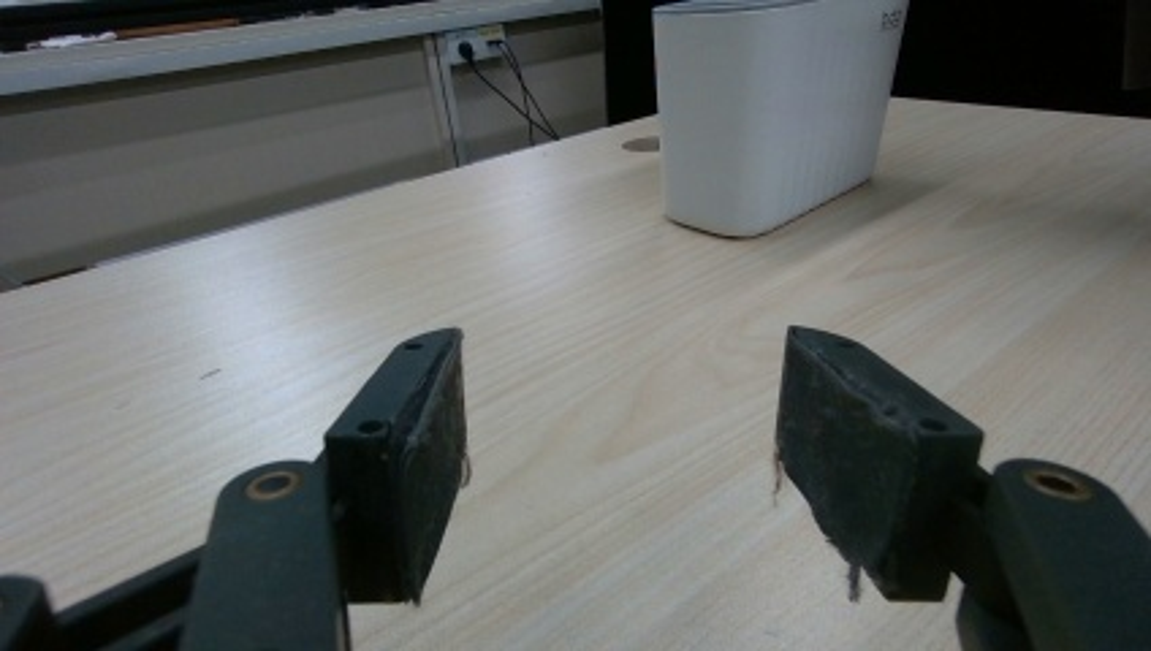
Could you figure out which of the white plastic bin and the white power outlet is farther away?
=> My answer is the white power outlet.
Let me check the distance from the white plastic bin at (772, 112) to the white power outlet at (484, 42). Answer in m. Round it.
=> Close to 1.49 m.
